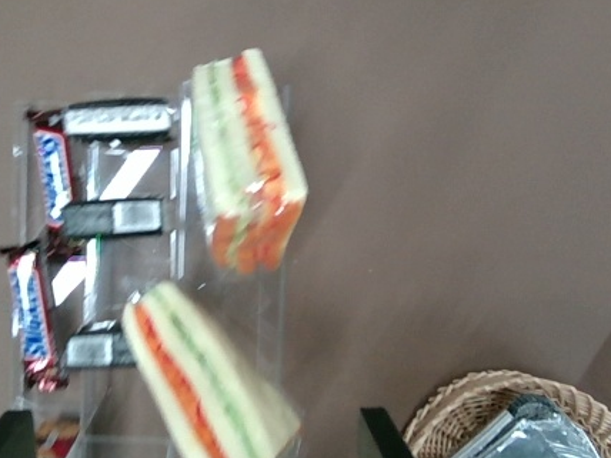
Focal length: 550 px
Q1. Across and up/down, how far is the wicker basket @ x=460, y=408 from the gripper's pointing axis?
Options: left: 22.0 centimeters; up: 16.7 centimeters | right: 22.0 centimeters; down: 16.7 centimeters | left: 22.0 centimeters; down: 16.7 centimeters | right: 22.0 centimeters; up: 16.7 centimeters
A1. right: 22.0 centimeters; down: 16.7 centimeters

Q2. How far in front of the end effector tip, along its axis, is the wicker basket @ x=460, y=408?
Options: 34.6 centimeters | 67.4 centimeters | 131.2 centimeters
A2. 34.6 centimeters

